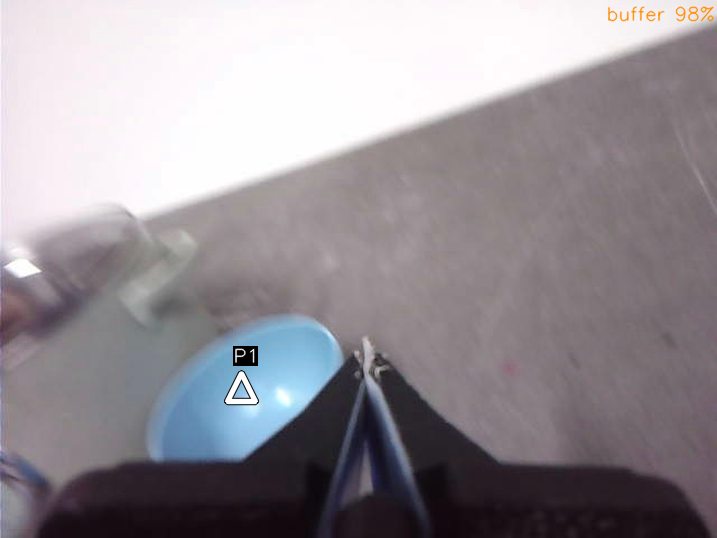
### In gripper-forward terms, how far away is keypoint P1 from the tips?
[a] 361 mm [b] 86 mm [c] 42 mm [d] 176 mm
d

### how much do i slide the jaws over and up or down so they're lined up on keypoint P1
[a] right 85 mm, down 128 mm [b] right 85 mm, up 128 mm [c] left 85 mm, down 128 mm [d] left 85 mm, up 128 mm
c

